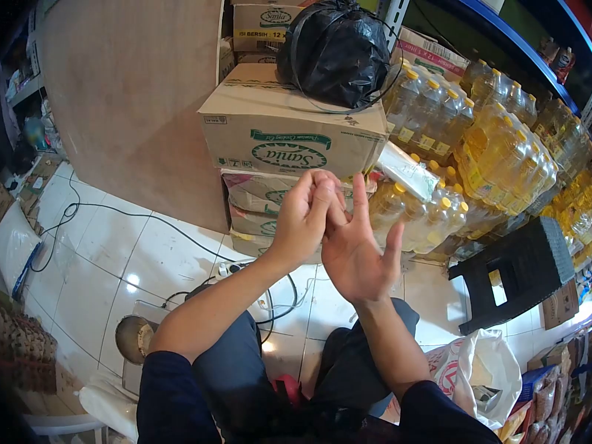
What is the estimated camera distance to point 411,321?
1.276 ft

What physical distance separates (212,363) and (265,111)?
451mm

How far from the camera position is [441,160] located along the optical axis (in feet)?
1.912

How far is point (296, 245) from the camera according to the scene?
0.824 ft

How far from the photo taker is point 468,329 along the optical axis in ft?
2.283

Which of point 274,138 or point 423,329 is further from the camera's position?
point 423,329

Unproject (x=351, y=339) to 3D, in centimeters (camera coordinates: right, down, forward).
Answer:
(11.2, 24.6, 42.0)

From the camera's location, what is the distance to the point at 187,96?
0.461 m

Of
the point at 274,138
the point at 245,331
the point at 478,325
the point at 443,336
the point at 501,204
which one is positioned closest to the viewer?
the point at 245,331

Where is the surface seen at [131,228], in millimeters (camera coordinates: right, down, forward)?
(-744, 31, 830)

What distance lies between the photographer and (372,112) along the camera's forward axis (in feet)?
1.316

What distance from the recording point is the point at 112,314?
67.5 cm

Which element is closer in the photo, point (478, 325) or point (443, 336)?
point (478, 325)

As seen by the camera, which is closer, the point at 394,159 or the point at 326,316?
the point at 394,159

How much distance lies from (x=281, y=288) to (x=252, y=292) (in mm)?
572

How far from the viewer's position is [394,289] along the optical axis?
86.6 centimetres

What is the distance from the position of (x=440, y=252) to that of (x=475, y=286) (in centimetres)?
25.2

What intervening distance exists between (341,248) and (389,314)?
4.59 inches

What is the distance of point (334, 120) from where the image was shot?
0.378 metres

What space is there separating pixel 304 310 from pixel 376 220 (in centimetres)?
42.2

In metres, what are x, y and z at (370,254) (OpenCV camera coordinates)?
(0.086, 0.037, 0.251)

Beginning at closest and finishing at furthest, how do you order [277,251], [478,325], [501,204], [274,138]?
[277,251], [274,138], [501,204], [478,325]

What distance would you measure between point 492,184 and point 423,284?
598 millimetres
